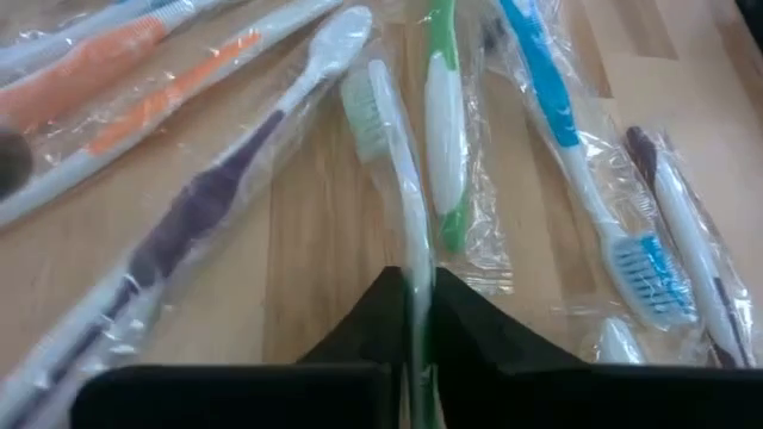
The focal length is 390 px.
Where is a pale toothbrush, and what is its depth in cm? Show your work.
Position in the image: (446, 118)
Edges: (426, 127), (465, 125)
Span in pixels = sqrt((465 - 426)^2 + (127 - 125)^2) = 39 px
True span: about 1.2 cm
Depth = focal length * true span / span in pixels = 390 * 1.2 / 39 = 12.0 cm
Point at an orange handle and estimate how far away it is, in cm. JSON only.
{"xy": [45, 94], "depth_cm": 10.4}
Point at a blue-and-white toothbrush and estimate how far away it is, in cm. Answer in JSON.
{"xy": [637, 260], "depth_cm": 11.4}
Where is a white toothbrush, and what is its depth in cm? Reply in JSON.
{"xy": [128, 292], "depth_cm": 9.2}
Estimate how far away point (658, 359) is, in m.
0.109
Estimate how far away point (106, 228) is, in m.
0.098
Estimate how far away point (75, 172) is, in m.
0.099
